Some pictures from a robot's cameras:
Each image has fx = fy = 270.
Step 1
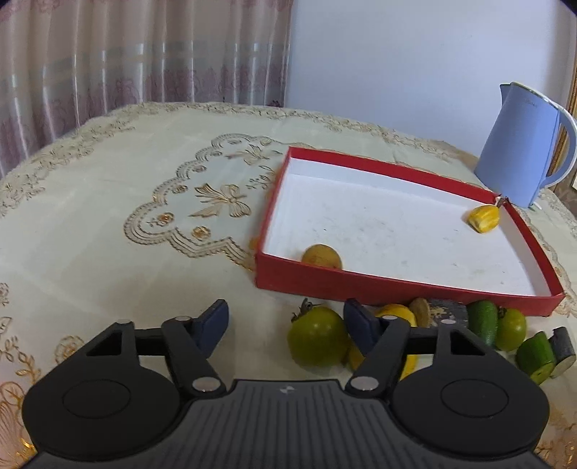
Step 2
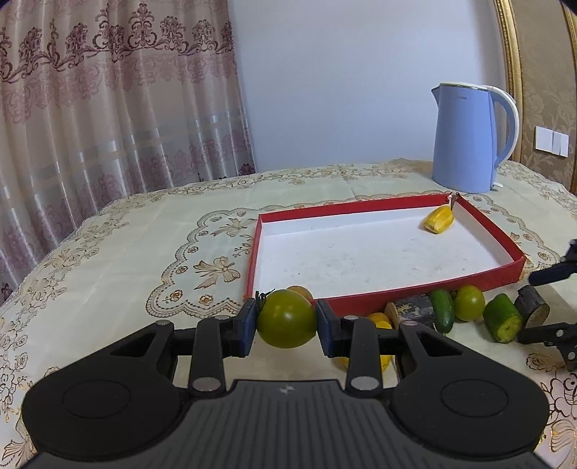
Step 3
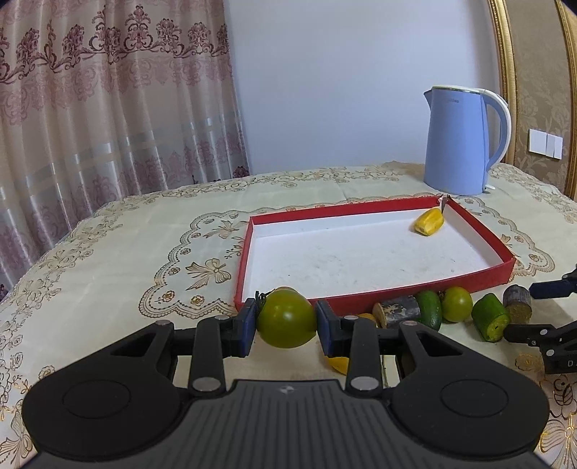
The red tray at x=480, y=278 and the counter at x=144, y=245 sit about 50 cm from each other.
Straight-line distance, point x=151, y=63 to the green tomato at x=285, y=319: 112 cm.
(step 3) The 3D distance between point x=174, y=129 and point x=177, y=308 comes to 97 cm.
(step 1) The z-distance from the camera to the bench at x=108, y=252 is 20 cm.
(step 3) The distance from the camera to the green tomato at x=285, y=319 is 13 cm.
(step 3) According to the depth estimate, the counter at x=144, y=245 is 43 cm from the camera.
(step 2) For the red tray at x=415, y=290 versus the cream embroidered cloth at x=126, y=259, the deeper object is the cream embroidered cloth.
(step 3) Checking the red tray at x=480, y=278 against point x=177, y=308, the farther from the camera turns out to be point x=177, y=308.
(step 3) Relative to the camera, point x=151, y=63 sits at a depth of 80 cm.
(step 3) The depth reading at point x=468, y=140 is 43 cm.
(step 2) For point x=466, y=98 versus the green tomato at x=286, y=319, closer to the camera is the green tomato at x=286, y=319.
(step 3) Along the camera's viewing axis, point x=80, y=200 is 73 cm out.
